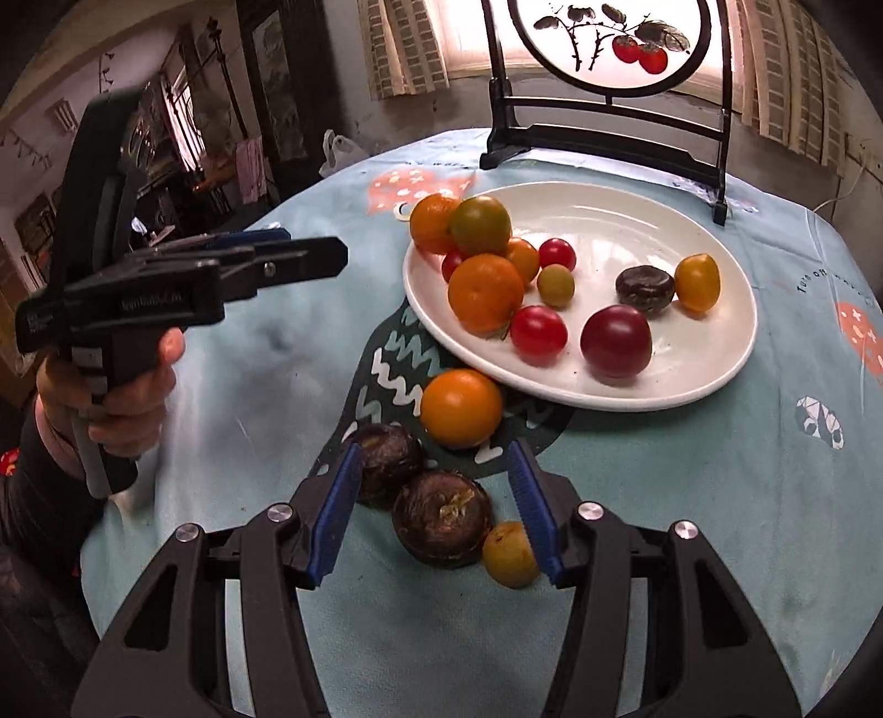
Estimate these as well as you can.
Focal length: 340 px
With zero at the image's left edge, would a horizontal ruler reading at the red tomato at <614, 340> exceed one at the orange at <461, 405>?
yes
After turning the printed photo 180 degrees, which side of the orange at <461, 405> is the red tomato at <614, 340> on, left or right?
left
